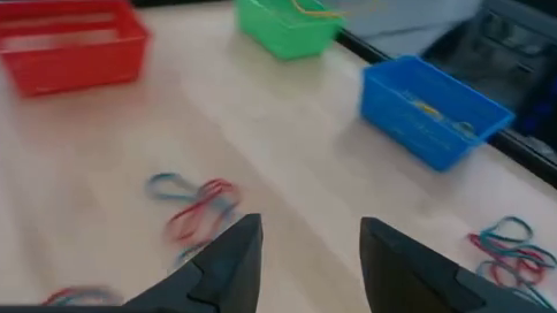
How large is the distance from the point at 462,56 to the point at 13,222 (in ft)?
10.176

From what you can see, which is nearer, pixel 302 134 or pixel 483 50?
pixel 302 134

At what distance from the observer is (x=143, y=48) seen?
41.2 centimetres

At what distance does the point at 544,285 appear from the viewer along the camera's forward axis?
1.054ft

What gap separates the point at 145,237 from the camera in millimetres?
287

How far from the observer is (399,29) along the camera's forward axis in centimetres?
318.7

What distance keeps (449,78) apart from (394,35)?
9.368ft

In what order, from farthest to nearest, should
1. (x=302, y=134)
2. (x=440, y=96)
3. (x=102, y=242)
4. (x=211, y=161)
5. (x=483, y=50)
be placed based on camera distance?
(x=483, y=50) > (x=440, y=96) > (x=302, y=134) > (x=211, y=161) > (x=102, y=242)

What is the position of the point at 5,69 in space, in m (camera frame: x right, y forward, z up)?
(-0.253, 0.345, 0.080)

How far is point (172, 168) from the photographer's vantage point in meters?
0.346

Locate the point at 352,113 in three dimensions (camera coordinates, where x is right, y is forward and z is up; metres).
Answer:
(0.094, 0.473, 0.054)

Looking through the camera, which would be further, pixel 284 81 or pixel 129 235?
pixel 284 81

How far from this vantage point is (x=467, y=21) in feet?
9.016

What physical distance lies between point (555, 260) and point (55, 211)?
1.451 ft

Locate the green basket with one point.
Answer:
[285,16]

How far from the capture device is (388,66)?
0.468 meters

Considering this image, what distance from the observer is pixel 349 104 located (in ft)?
1.604

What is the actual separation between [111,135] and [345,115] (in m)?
0.270
